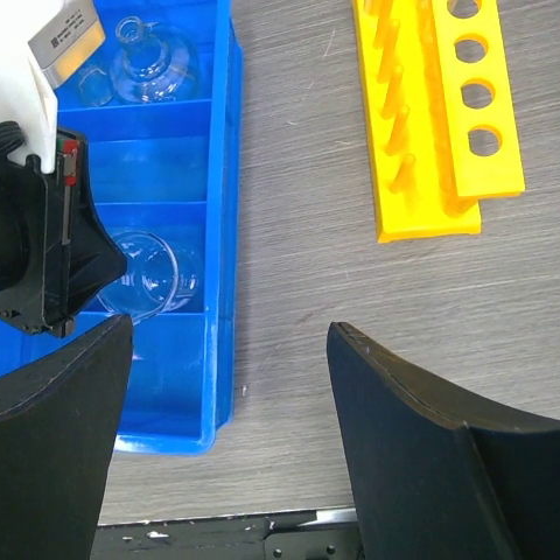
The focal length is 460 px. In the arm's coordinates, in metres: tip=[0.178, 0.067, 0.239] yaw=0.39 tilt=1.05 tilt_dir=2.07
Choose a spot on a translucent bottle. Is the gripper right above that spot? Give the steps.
Translucent bottle: at (155, 67)
Spot straight below the gripper: (288, 347)
Offset right in the picture: about -0.095 m
Offset up in the picture: about 0.216 m
Picture right, in the arm's axes = (cos(yaw), sin(yaw)) = (cos(0.39), sin(0.39)) = (0.925, 0.380)
Picture up, in the arm's axes = (-sin(yaw), cos(yaw)) = (-0.380, 0.925)
Move = offset right * picture right + offset up * picture up = -0.095 * (0.925, 0.380) + 0.216 * (-0.380, 0.925) = (-0.170, 0.164) m
Target = tip + move = (0.178, 0.067) + (-0.170, 0.164) = (0.008, 0.231) m
Distance to move = sqrt((-0.170)^2 + 0.164^2) = 0.236 m
Lined up (within 0.02 m)? 0.236 >= 0.02, so no
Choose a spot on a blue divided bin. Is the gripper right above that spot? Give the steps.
Blue divided bin: at (166, 158)
Spot straight below the gripper: (288, 347)
Offset right in the picture: about -0.107 m
Offset up in the picture: about 0.168 m
Picture right, in the arm's axes = (cos(yaw), sin(yaw)) = (cos(0.39), sin(0.39)) = (0.925, 0.380)
Picture up, in the arm's axes = (-sin(yaw), cos(yaw)) = (-0.380, 0.925)
Move = offset right * picture right + offset up * picture up = -0.107 * (0.925, 0.380) + 0.168 * (-0.380, 0.925) = (-0.163, 0.115) m
Target = tip + move = (0.178, 0.067) + (-0.163, 0.115) = (0.015, 0.182) m
Distance to move = sqrt((-0.163)^2 + 0.115^2) = 0.199 m
Lined up (within 0.02 m)? 0.199 >= 0.02, so no
